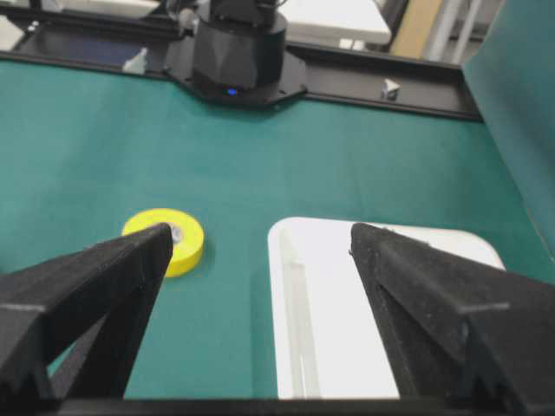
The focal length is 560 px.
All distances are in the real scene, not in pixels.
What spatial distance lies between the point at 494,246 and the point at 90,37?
0.632 m

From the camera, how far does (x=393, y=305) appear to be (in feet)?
0.426

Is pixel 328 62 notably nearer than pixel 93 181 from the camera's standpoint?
No

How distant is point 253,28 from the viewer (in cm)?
70.6

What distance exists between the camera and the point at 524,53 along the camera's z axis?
2.336 ft

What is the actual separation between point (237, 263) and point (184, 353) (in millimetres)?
111

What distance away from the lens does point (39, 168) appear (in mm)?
579

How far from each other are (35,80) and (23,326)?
2.317 feet

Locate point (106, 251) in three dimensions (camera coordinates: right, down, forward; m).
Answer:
(-0.036, 0.008, 0.121)

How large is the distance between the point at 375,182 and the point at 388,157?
65 mm

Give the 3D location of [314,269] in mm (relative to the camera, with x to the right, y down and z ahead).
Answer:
(38, 51, 528)

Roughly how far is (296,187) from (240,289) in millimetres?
172

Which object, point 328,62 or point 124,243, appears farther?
point 328,62

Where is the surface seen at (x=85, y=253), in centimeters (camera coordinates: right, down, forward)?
(-4.0, 0.8, 12.0)

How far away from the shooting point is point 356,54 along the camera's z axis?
904 millimetres

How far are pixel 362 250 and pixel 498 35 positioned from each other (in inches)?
29.66

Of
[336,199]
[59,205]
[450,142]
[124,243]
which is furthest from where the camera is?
[450,142]

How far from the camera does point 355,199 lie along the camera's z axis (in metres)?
0.629

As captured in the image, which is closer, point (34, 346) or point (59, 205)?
point (34, 346)

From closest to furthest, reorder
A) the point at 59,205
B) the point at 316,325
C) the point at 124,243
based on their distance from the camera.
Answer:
1. the point at 124,243
2. the point at 316,325
3. the point at 59,205

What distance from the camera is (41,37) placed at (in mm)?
806

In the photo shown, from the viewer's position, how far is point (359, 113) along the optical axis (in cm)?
78.8

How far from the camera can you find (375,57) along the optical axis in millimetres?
905
